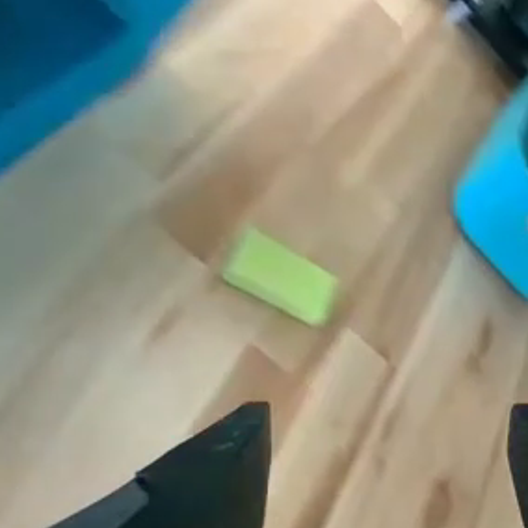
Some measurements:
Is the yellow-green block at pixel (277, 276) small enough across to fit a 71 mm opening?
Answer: yes
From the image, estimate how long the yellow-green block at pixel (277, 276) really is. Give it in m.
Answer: 0.061 m
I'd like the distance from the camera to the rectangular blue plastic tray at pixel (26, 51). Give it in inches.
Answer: 11.7 in
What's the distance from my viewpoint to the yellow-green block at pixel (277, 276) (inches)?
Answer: 12.9 in
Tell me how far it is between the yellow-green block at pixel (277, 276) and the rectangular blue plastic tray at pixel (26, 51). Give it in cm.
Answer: 16.6 cm
